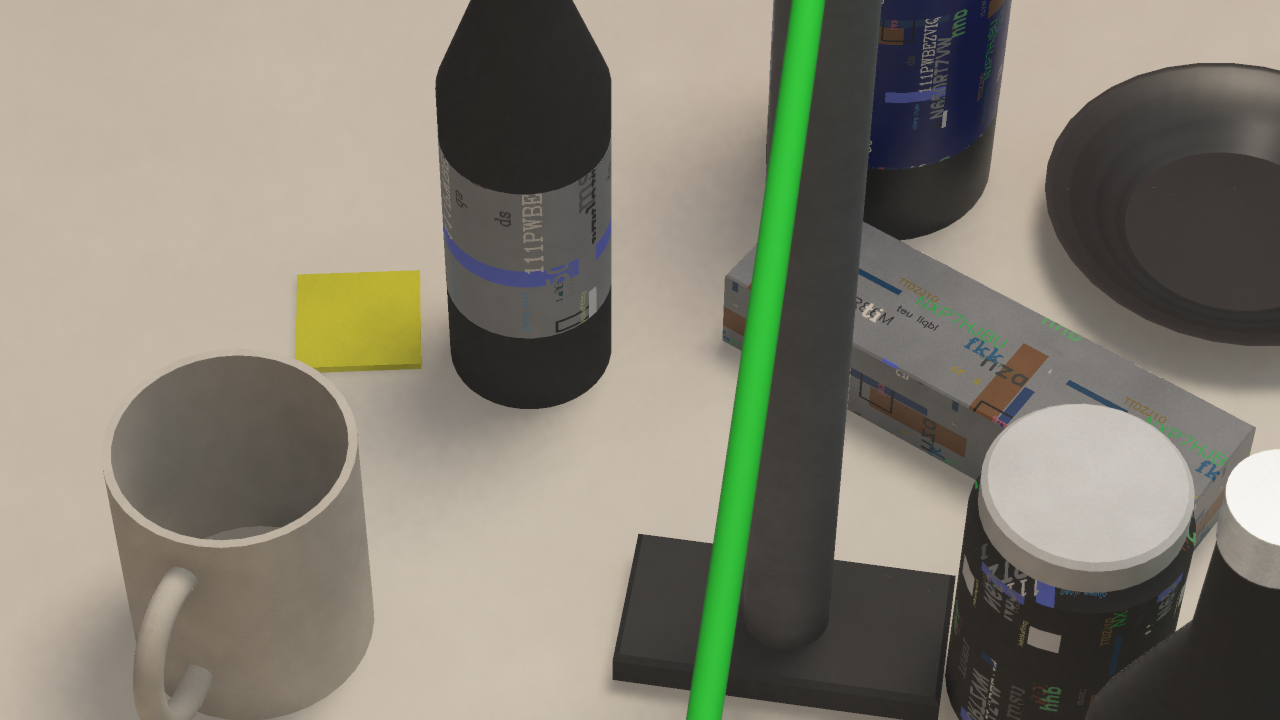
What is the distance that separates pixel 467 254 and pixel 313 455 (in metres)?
0.091

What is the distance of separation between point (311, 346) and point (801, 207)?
320 millimetres

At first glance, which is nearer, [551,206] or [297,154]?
[551,206]

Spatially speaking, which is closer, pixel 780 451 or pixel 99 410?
pixel 780 451

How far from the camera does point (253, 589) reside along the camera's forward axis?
1.057m

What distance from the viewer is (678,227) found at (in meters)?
1.261

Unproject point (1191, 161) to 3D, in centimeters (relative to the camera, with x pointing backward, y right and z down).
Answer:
(-128.0, 21.5, -7.7)

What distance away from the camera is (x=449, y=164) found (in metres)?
1.123

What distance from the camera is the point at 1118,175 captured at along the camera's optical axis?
1269 millimetres

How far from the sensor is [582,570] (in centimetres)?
115.5

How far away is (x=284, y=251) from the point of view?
125.2cm

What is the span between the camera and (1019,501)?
3.376ft

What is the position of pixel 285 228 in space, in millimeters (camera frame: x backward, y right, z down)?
(-1259, -136, -50)

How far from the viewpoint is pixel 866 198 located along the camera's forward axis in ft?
4.067

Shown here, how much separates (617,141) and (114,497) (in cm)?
31.6

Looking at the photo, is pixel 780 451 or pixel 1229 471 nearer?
pixel 780 451

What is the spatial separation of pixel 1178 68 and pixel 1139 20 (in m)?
0.054
